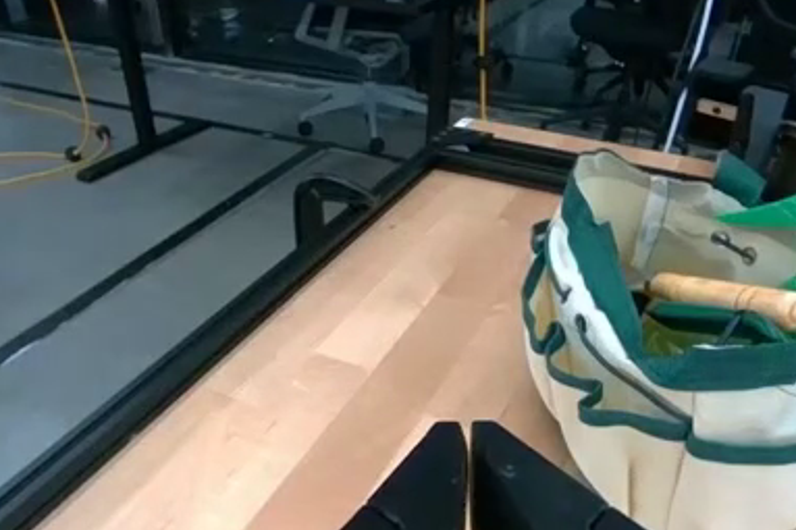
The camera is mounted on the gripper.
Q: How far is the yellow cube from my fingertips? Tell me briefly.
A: I can't see the yellow cube here.
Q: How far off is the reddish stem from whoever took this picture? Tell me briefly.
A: The camera can't see the reddish stem from here.
